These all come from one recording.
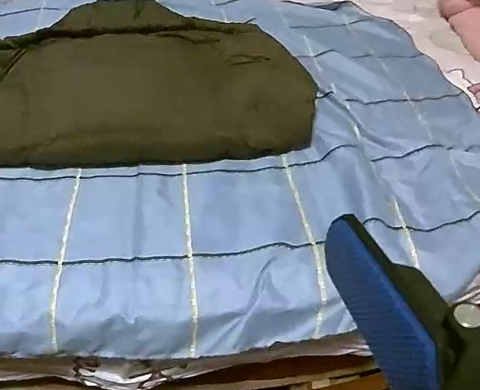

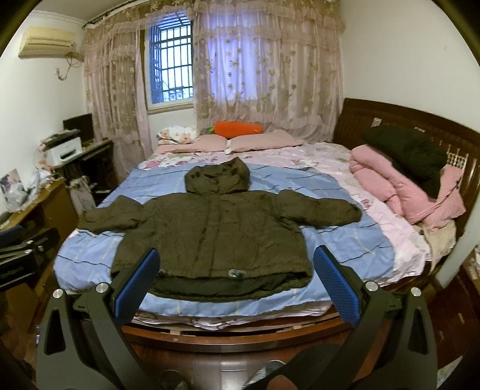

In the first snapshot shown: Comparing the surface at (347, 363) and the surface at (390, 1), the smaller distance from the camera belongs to the surface at (347, 363).
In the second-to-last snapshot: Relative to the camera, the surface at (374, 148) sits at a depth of 71.6 cm.
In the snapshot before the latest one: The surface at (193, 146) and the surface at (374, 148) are 29.5 cm apart.
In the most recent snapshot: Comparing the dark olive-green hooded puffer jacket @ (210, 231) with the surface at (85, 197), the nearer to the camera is the dark olive-green hooded puffer jacket @ (210, 231).
